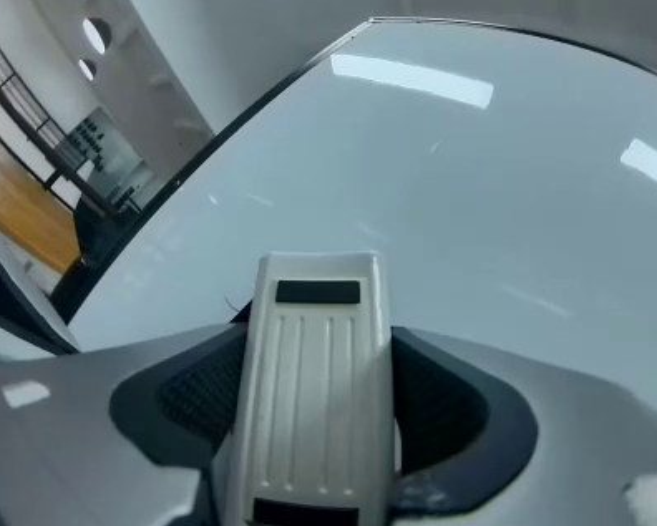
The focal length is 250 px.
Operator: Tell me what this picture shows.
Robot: A gripper with dark-edged fingers holds a pale, ribbed block in front of a large, glossy white board.
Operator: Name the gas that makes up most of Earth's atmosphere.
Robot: Nitrogen
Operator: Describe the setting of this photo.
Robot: It is an indoor room with a large, glossy white surface filling most of the view.
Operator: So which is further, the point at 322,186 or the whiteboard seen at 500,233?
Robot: Farther: the point at 322,186
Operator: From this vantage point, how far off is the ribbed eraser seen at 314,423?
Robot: 7.8 cm.
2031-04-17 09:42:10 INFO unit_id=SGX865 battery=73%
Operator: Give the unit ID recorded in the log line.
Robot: The unit ID is SGX865.
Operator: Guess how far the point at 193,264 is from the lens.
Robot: Roughly 16.0 cm from the viewpoint.
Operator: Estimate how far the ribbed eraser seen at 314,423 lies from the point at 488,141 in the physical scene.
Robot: Somewhere around 19.2 cm.
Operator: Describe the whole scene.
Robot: A pale block with raised ribs and black bars near its ends is held between two gripper fingers. Behind it is a big, shiny white surface with bright light reflections on it. At the left edge, part of a room can be seen, with a brown wooden surface and some dark furniture or railings.
